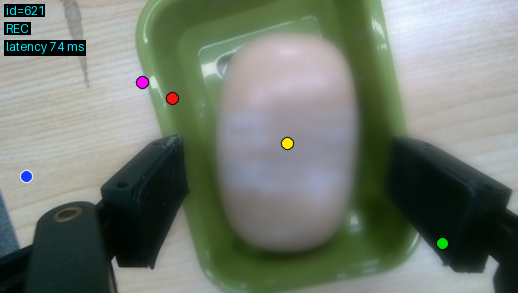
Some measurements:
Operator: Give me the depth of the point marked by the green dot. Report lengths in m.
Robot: 0.070
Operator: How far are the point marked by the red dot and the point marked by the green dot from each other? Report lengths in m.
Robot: 0.108
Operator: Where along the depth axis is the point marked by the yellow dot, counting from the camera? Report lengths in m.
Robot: 0.085
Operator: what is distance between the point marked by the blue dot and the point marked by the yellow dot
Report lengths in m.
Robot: 0.161
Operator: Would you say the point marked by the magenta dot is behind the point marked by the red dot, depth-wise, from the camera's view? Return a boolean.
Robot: True
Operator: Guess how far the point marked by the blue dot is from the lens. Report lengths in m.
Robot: 0.153
